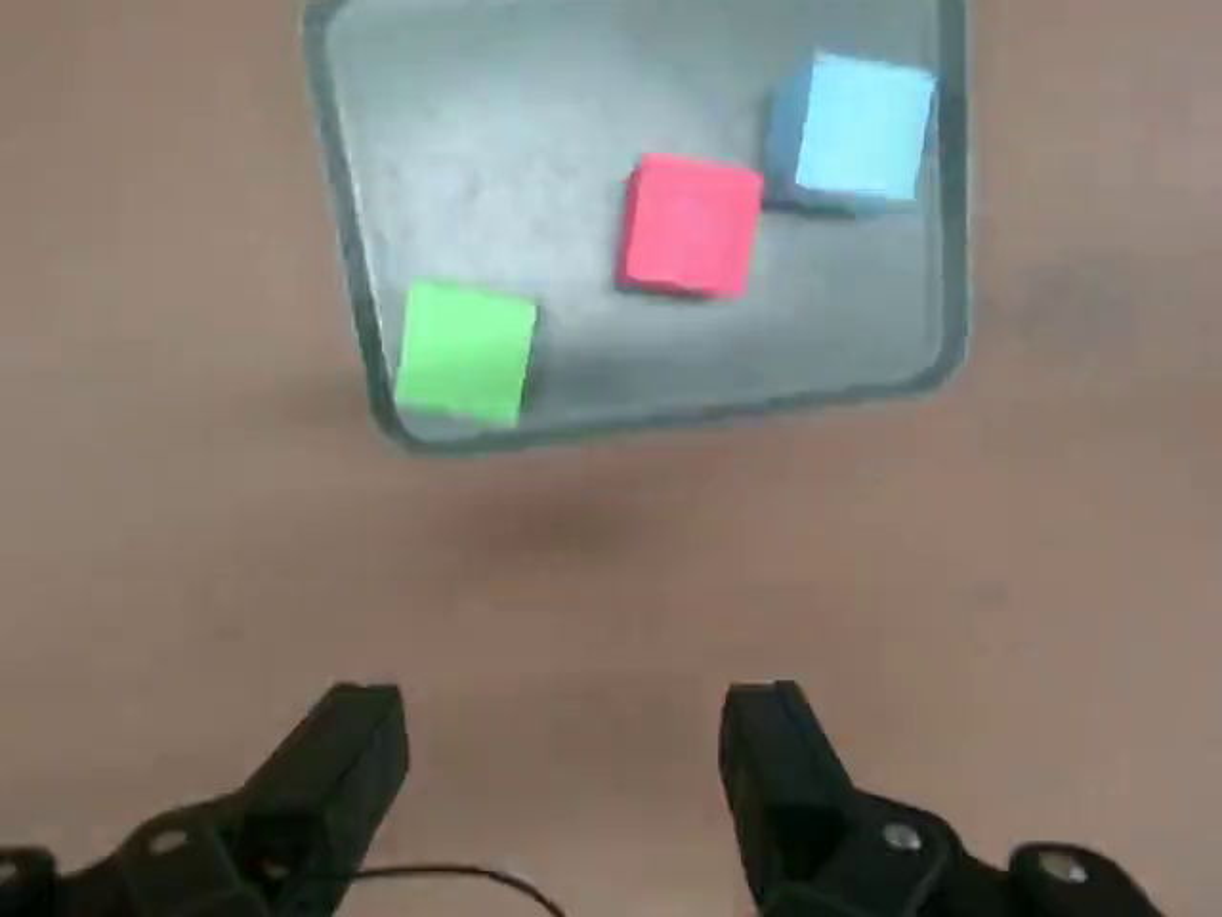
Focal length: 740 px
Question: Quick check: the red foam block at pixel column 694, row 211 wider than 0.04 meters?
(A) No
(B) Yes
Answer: B

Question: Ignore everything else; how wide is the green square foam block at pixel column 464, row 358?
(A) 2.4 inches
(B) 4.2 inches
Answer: A

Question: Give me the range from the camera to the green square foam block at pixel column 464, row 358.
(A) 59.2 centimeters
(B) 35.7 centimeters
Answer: B

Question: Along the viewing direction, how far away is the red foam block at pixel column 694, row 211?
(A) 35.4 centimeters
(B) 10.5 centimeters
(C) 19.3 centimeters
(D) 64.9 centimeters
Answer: A

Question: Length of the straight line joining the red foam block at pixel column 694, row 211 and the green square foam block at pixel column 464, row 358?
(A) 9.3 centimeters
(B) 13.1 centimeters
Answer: B

